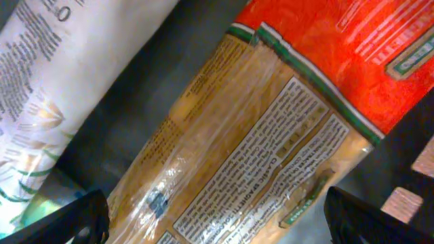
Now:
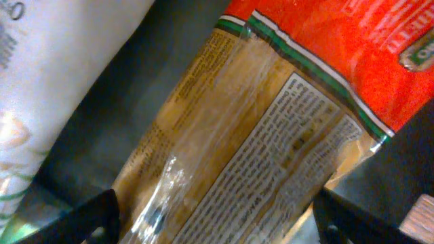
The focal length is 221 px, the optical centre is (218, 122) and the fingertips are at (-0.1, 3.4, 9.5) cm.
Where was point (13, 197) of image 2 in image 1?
[41, 174]
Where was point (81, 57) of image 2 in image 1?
[110, 54]
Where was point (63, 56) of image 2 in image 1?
[97, 53]
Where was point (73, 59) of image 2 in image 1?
[104, 55]
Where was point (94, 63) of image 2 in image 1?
[120, 59]
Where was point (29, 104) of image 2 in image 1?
[65, 92]
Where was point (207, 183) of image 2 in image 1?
[213, 169]
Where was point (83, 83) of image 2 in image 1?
[110, 76]
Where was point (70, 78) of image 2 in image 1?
[100, 72]
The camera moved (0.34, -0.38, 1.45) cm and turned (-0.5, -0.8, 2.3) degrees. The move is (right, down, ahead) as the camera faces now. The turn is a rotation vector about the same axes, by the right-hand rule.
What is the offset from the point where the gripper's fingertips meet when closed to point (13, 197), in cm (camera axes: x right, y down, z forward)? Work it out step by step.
In image 1: (41, 174)
Lens distortion: small
With the camera's turn undone = (41, 174) rotated by (0.5, 0.8, -2.3) degrees = (49, 178)
Shift in x = 49 - 13 = 36 px
Pixels from centre = 49 - 218 = -169 px
Depth = (focal length * move right - pixels from centre * move ahead) / shift = (221 * 0.34 - (-169) * 1.45) / 36 = (75.14 - (-245.05)) / 36 = 320.19 / 36 = 8.9 cm
Right of the camera = (x - centre x) * depth / focal length = (13 - 218) * 8.9 / 221 = -8.3 cm
Down from the camera = (y - centre y) * depth / focal length = (197 - 122) * 8.9 / 221 = 3.0 cm
From the fingertips = (right, down, depth) - fingertips = (-8.3, 3.0, 8.9) - (-0.1, 3.4, 9.5) = (-8.2, -0.4, -0.6) cm
Is that point where the fingertips would close? no
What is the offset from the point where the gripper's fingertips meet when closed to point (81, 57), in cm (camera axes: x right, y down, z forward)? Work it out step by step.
In image 1: (110, 54)
Lens distortion: small
With the camera's turn undone = (110, 54) rotated by (0.5, 0.8, -2.3) degrees = (111, 57)
Shift in x = 111 - 81 = 30 px
Pixels from centre = 111 - 218 = -107 px
Depth = (focal length * move right - pixels from centre * move ahead) / shift = (221 * 0.34 - (-107) * 1.45) / 30 = (75.14 - (-155.15)) / 30 = 230.29 / 30 = 7.7 cm
Right of the camera = (x - centre x) * depth / focal length = (81 - 218) * 7.7 / 221 = -4.8 cm
Down from the camera = (y - centre y) * depth / focal length = (57 - 122) * 7.7 / 221 = -2.3 cm
From the fingertips = (right, down, depth) - fingertips = (-4.8, -2.3, 7.7) - (-0.1, 3.4, 9.5) = (-4.7, -5.7, -1.8) cm
Is that point where the fingertips would close? no
